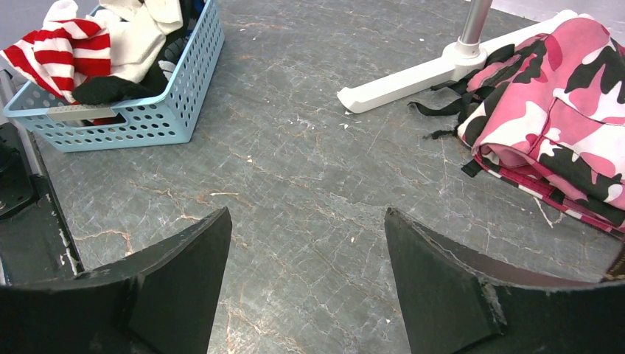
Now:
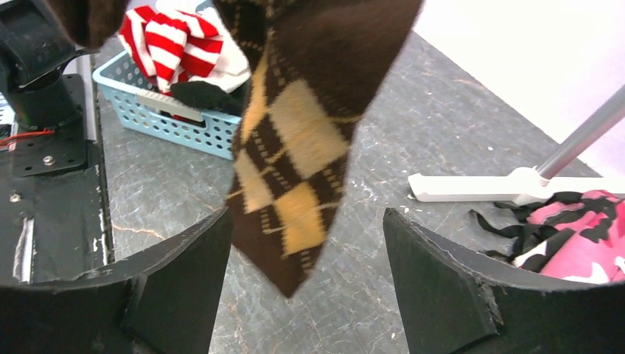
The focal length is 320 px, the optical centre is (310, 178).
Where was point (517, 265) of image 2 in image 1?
[459, 136]
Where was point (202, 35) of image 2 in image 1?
[84, 35]
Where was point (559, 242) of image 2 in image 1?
[496, 97]
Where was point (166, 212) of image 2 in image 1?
[119, 210]
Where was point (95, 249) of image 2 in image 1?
[63, 263]
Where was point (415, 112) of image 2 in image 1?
[339, 34]
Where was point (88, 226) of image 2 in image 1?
[52, 246]
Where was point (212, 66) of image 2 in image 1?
[108, 62]
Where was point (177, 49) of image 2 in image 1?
[65, 58]
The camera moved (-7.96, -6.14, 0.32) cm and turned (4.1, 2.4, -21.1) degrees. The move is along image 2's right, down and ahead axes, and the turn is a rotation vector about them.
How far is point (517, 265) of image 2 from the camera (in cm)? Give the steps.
In image 1: (459, 136)
Lens distortion: small
Without the rotation = (459, 136) rotated by (-4.1, -2.4, 21.1) degrees = (444, 212)
Parallax in x = 444 - 517 = -73 px
Pixels from centre = 444 - 310 = 134 px
Depth = (focal length · move right - pixels from centre · move ahead) / parallax = (320 · (-7.96) - 134 · 0.32) / (-73) = (-2547.2 - 42.88) / (-73) = -2590.08 / (-73) = 35.5 cm
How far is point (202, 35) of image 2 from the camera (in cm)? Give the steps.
In image 1: (84, 35)
Lens distortion: small
Without the rotation = (84, 35) rotated by (-4.1, -2.4, 21.1) degrees = (135, -15)
Parallax in x = 135 - 202 = -67 px
Pixels from centre = 135 - 310 = -175 px
Depth = (focal length · move right - pixels from centre · move ahead) / parallax = (320 · (-7.96) - (-175) · 0.32) / (-67) = (-2547.2 - (-56)) / (-67) = -2491.2 / (-67) = 37.2 cm
